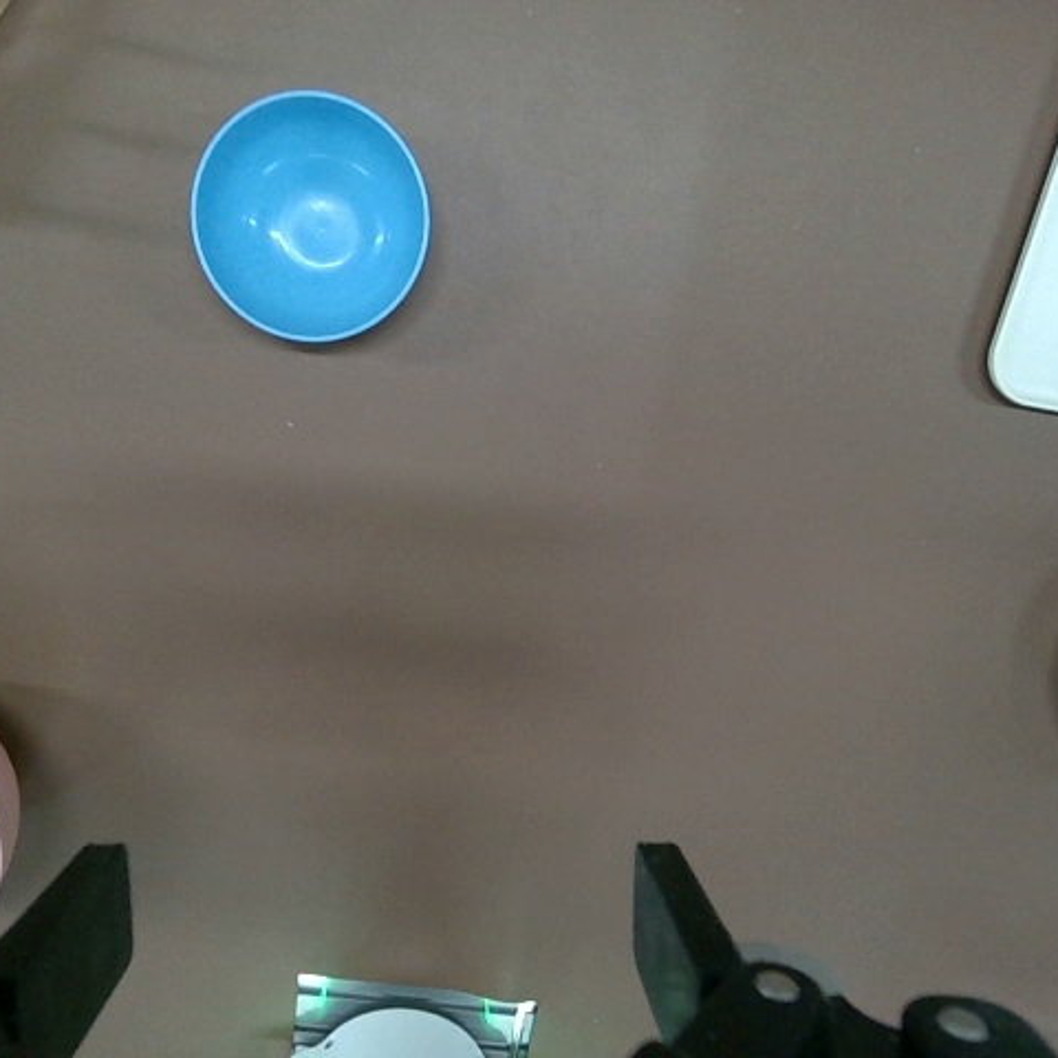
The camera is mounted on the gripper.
Q1. Does the blue bowl at (311,219) have a width above 30 centimeters?
A1. nope

Q2. Say right or left: which way should the blue bowl at (311,219) move to be centred horizontally in this photo?
A2. right

